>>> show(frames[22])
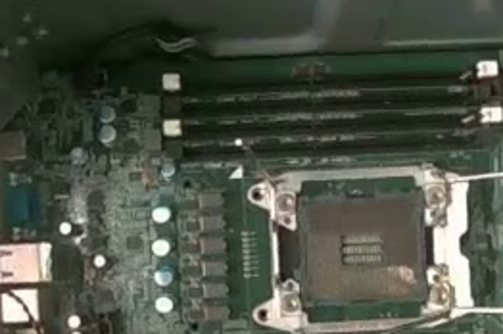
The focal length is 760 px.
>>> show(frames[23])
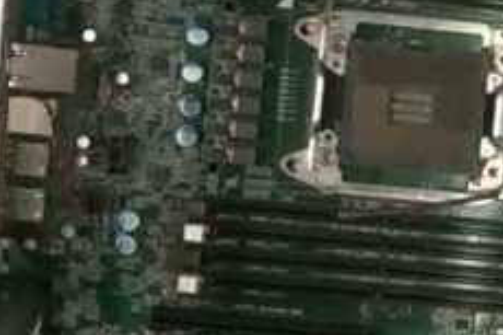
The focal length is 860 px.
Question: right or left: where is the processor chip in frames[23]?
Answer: right

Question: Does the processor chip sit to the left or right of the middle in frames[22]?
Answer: right

